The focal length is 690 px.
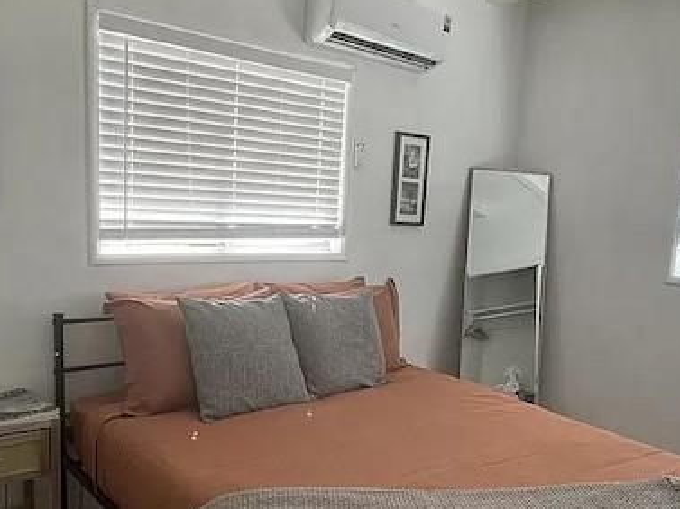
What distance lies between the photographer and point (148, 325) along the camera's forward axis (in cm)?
255

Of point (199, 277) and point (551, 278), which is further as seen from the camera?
point (551, 278)

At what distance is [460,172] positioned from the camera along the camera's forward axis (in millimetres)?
3906

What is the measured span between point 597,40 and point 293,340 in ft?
7.84

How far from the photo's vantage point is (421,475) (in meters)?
1.98

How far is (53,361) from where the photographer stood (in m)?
2.68

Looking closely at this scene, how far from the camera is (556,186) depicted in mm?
3957

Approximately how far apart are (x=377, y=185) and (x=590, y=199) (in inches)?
48.2

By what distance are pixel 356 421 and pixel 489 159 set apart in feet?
6.97

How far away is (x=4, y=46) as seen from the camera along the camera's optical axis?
2.52 m

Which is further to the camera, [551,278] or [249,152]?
[551,278]

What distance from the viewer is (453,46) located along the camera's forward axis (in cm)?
379

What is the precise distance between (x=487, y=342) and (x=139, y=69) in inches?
91.1

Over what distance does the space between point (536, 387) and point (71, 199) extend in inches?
103

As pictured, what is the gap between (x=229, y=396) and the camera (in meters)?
2.47

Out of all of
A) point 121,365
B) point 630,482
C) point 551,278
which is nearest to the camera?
point 630,482

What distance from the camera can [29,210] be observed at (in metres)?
2.61

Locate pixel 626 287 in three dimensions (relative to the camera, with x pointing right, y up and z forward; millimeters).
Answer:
(1553, -177, 3592)

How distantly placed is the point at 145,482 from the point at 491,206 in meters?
2.55

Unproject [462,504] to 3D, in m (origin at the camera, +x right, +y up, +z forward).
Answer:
(0.32, -0.66, 1.75)

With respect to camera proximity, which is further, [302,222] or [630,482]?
[302,222]

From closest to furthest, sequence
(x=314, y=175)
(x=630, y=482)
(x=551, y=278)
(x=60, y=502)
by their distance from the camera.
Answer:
(x=630, y=482), (x=60, y=502), (x=314, y=175), (x=551, y=278)

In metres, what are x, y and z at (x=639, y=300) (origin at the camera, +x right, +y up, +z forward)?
(1.60, -0.24, 3.53)
